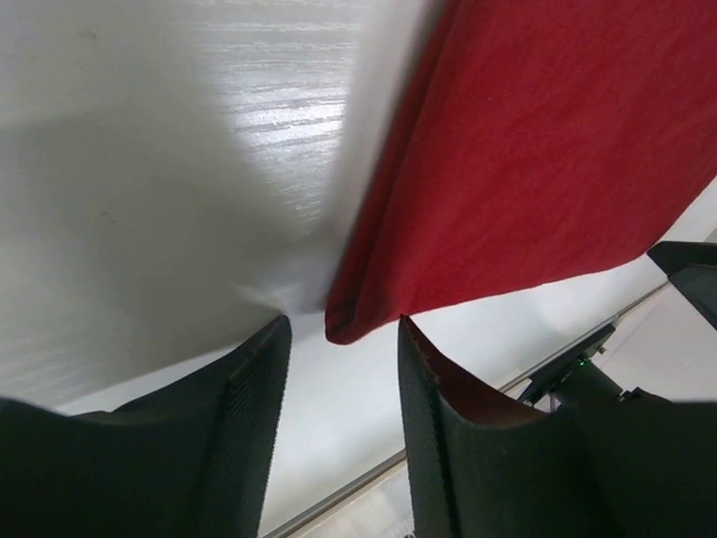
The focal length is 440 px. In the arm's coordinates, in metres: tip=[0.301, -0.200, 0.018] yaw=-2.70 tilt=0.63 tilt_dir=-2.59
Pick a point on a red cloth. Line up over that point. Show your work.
Red cloth: at (551, 142)
Where the gripper would land: (328, 308)
Error right in the image ~ 0.093 m
Error up in the image ~ 0.037 m
Image right, in the arm's axes = (cos(yaw), sin(yaw)) = (cos(-2.70), sin(-2.70)) = (-0.904, -0.427)
Image up, in the arm's axes = (-sin(yaw), cos(yaw)) = (0.427, -0.904)
Move = error right * image right + error up * image up = 0.093 * (-0.904, -0.427) + 0.037 * (0.427, -0.904) = (-0.068, -0.073) m
New position = tip + move = (0.301, -0.200) + (-0.068, -0.073) = (0.233, -0.273) m
Length of the move = sqrt((-0.068)**2 + (-0.073)**2) = 0.100 m
Lined up to begin with (within 0.02 m)? 0.100 >= 0.02, so no
